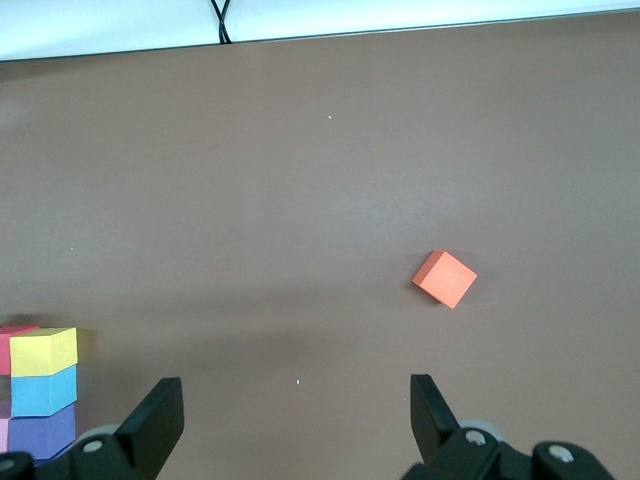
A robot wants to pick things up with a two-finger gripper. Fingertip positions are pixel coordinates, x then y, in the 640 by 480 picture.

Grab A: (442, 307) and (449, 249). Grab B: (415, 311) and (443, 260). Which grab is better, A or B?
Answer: A

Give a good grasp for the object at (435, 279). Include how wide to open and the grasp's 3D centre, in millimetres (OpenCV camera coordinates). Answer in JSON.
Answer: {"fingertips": [[419, 262], [466, 294]], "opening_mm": 86, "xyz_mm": [182, 55, 585]}

